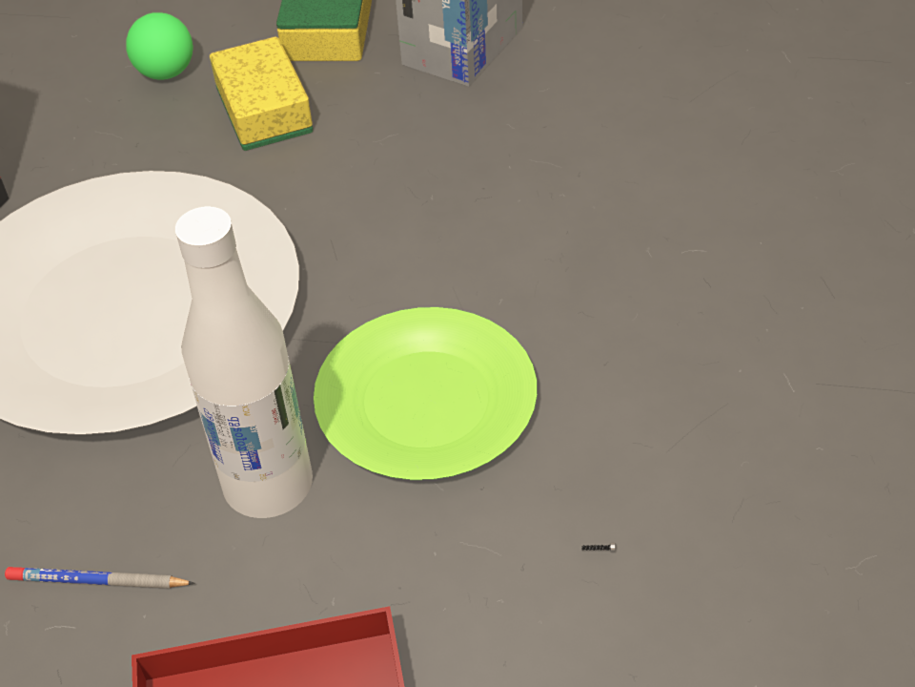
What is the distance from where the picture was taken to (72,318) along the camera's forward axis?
101.0cm

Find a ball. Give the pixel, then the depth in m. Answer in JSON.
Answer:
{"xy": [159, 46], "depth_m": 1.162}

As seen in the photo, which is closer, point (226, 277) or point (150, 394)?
point (226, 277)

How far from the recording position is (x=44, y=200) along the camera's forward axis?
1.072 meters

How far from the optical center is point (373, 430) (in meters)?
0.925

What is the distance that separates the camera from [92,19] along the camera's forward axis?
1270 mm

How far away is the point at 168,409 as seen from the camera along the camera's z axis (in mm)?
926

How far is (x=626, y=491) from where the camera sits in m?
0.889

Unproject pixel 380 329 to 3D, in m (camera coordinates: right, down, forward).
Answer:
(-0.055, -0.010, 0.977)

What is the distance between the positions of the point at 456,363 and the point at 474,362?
0.013 meters

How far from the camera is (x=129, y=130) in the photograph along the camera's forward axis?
116.0cm

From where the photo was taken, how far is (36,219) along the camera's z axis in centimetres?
106.4

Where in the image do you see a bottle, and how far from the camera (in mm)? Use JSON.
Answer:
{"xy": [240, 375], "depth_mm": 785}

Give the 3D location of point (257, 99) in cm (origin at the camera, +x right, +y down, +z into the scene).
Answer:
(-16.3, -19.9, 112.0)

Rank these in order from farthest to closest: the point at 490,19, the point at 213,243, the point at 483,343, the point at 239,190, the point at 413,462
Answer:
1. the point at 490,19
2. the point at 239,190
3. the point at 483,343
4. the point at 413,462
5. the point at 213,243

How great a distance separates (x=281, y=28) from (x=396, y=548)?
525 mm

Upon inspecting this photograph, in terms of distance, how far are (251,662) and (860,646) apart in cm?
36.0

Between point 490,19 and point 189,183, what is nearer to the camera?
point 189,183

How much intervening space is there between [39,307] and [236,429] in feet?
0.915
